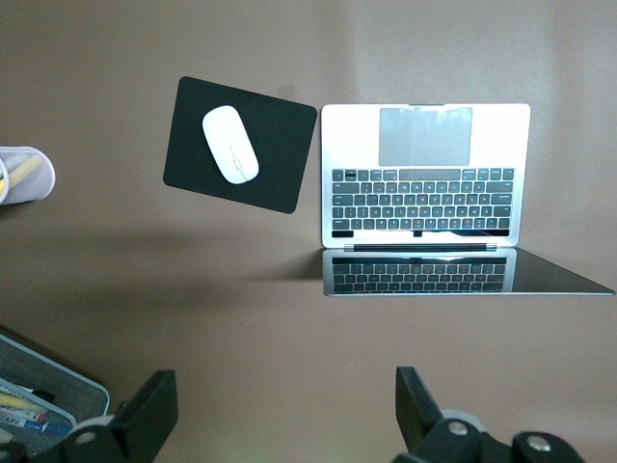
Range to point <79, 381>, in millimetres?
585
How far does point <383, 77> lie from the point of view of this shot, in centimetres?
53.5
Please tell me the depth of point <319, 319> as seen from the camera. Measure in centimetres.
60.4
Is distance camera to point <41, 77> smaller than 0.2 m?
No
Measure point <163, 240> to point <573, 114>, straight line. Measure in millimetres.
642
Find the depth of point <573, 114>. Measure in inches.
21.3
